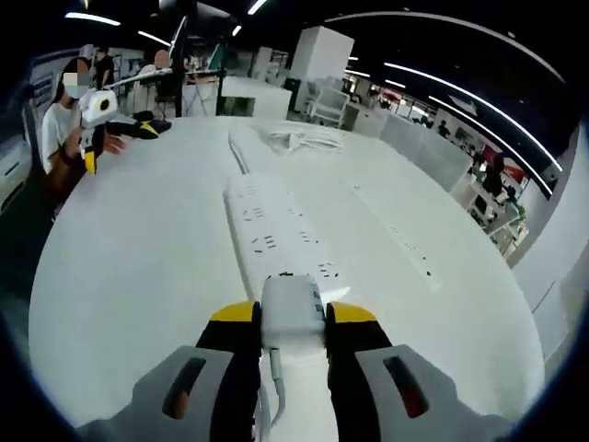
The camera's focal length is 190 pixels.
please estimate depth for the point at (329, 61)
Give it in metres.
3.351 metres
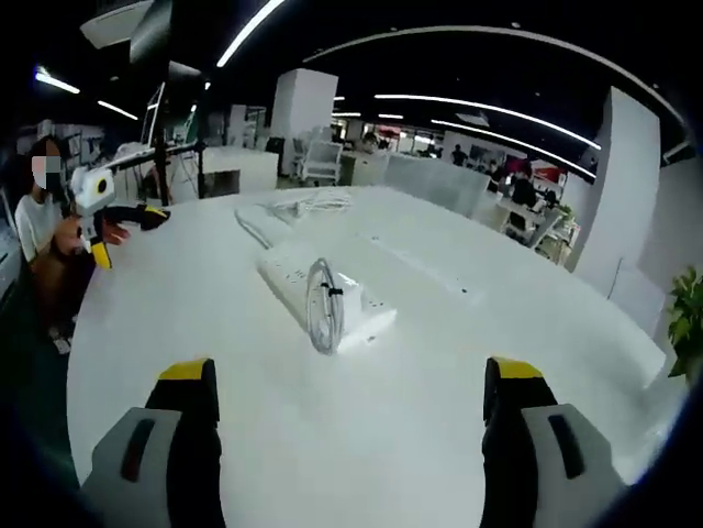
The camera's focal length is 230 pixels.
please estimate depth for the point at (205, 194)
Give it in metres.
1.822 metres
